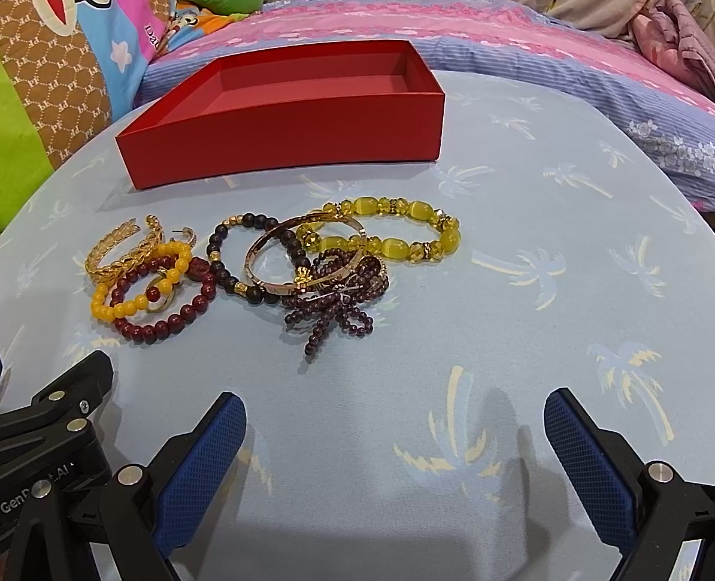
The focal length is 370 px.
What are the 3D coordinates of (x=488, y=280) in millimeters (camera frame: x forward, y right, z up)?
(169, 62, 5)

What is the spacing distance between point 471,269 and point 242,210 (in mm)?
140

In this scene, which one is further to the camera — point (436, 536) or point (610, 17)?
point (610, 17)

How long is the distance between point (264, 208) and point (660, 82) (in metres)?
0.817

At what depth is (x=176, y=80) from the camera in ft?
1.578

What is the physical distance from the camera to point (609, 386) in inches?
4.91

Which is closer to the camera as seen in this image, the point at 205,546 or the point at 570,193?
the point at 205,546

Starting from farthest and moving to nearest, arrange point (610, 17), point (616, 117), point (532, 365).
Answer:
1. point (610, 17)
2. point (616, 117)
3. point (532, 365)

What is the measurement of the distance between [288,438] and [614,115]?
1.940 feet

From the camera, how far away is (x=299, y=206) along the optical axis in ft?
0.711

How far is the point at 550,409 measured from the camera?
4.08 inches

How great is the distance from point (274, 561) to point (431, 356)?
0.321 ft

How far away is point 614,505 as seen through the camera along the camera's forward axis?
0.189 feet

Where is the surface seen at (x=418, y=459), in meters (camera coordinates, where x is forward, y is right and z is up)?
(0.117, 0.020, -0.058)

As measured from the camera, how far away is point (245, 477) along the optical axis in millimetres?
116

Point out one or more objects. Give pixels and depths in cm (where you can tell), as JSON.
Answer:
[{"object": "black bead bracelet", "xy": [223, 274]}, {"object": "yellow bead bracelet", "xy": [121, 307]}, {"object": "gold leaf cuff", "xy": [115, 253], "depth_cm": 20.4}, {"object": "empty red box", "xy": [286, 148], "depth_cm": 23.7}, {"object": "light blue palm-print cloth", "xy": [573, 310], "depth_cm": 15.3}, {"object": "gold bangle", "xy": [274, 250]}]

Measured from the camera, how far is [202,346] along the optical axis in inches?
6.08

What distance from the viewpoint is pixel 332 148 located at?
0.775 ft
